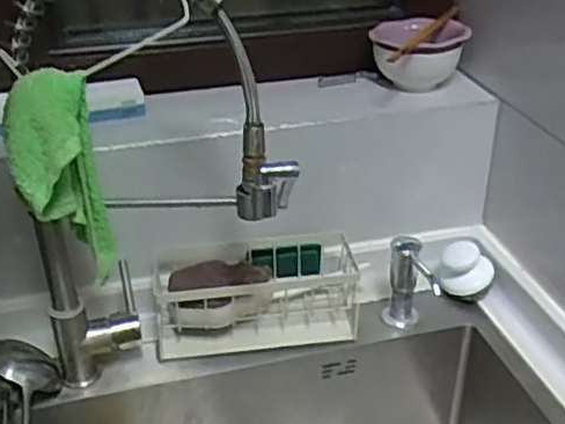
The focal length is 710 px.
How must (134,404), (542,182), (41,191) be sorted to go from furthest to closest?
(542,182) → (134,404) → (41,191)

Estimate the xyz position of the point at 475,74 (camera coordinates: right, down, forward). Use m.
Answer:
(0.256, -0.182, 0.951)

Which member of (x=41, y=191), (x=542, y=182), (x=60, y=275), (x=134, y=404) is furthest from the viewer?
(x=542, y=182)

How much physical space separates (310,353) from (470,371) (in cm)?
23.1

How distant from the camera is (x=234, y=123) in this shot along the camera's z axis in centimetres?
81.2

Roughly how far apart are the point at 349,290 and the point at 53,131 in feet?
1.389

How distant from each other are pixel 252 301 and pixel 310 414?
0.195m

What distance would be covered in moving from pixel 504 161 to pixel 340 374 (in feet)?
1.101

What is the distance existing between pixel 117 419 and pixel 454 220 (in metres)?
0.572

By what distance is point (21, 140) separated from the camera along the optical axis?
0.580 metres

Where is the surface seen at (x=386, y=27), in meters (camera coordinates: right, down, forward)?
(0.131, -0.234, 0.906)

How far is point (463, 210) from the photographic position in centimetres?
107.2

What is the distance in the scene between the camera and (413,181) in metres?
0.998

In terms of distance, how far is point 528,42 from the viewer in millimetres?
930

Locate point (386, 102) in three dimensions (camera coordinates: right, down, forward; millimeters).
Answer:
(127, -134, 878)

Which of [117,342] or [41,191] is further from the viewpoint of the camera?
[117,342]

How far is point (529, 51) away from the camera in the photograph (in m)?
0.931

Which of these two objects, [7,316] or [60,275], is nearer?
[60,275]

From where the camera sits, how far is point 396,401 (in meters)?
0.929

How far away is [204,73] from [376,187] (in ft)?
0.936

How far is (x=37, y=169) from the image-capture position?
587 mm

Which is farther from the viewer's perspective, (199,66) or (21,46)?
(199,66)

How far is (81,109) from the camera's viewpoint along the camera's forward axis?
59.3 cm
